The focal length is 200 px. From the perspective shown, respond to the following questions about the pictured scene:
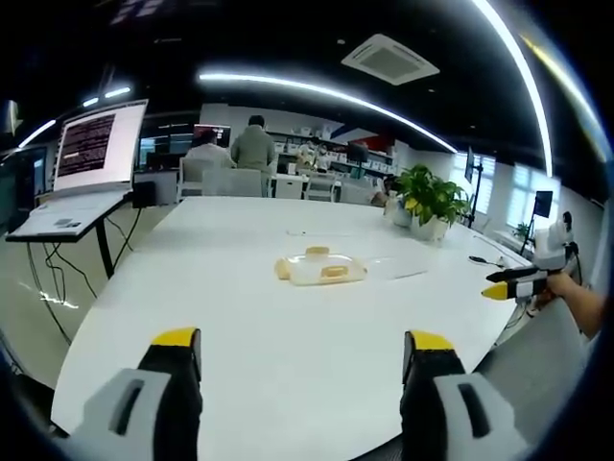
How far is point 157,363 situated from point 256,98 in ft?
19.66

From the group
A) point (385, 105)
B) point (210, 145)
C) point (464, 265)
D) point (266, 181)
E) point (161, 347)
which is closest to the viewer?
point (161, 347)

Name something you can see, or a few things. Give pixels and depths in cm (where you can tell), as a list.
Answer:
- clear plastic food container [321,268]
- large white table [240,317]: 27.4 cm
- potted plant [429,201]: 72.2 cm
- clear lid [398,261]
- laptop [91,157]

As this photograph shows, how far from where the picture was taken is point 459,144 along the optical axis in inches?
162.06

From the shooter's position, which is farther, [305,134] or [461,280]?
[305,134]

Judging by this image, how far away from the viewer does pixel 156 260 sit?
366mm

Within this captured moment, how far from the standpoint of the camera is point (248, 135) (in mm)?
2153

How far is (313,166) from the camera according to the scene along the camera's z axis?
425.2 centimetres

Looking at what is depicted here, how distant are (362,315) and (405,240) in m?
0.56

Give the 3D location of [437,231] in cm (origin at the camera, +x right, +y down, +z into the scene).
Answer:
(57.8, -2.5, 73.8)

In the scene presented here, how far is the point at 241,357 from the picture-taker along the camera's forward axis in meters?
0.21

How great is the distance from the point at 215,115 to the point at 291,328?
19.281 ft

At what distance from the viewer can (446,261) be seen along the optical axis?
58.8 cm

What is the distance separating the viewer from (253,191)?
4.803 feet

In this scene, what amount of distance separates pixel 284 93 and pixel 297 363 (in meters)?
5.58

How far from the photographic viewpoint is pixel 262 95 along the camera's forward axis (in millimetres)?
4416

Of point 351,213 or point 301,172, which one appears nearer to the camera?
point 351,213

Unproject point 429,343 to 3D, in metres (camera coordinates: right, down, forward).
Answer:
(0.064, 0.054, 0.079)
